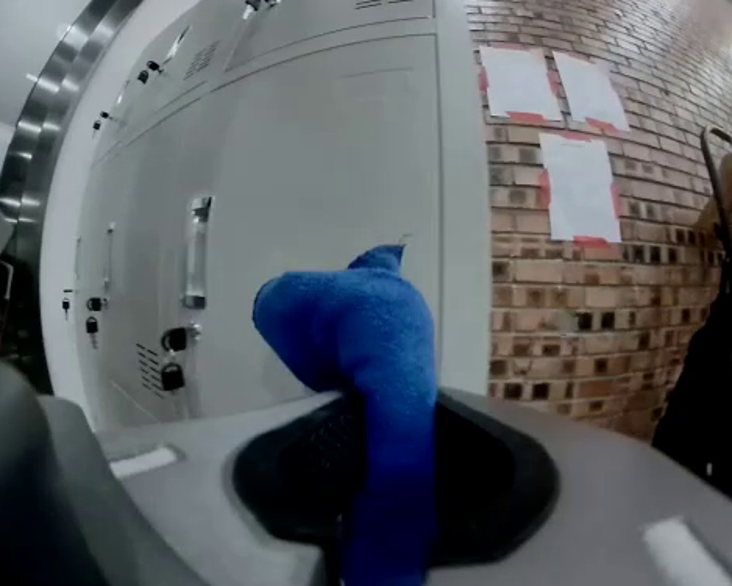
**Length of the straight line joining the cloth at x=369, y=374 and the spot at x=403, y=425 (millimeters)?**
25 millimeters

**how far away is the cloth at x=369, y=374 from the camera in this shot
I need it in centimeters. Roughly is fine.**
9 centimeters.

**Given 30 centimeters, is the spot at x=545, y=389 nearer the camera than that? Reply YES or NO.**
NO.

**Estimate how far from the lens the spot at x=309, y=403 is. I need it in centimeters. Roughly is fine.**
Around 8 centimeters.

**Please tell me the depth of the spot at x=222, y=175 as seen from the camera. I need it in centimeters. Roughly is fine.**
Its depth is about 20 centimeters.

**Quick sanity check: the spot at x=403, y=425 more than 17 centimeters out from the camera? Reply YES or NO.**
NO.

